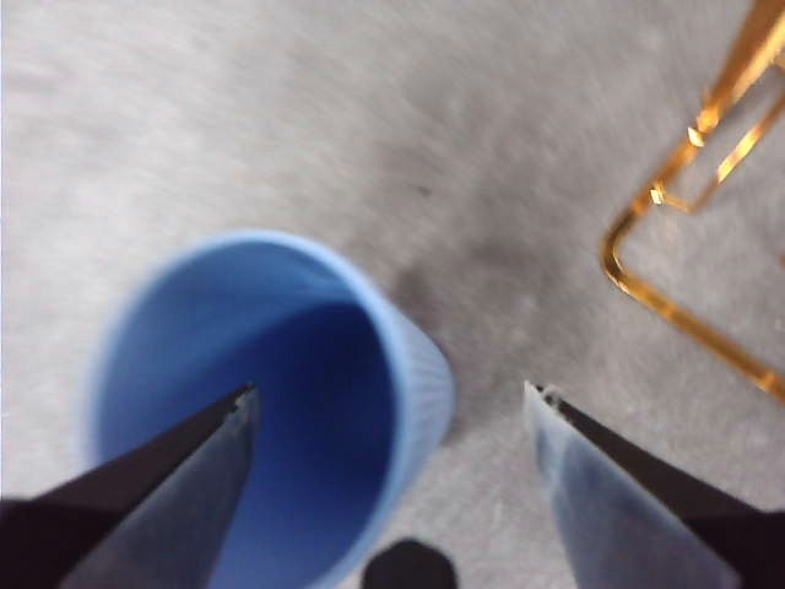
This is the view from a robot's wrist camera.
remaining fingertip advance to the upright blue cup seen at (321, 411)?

7.1 centimeters forward.

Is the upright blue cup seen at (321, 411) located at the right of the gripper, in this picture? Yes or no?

no

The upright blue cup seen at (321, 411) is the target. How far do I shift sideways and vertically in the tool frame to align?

3.1 centimeters left; 5.0 centimeters down.

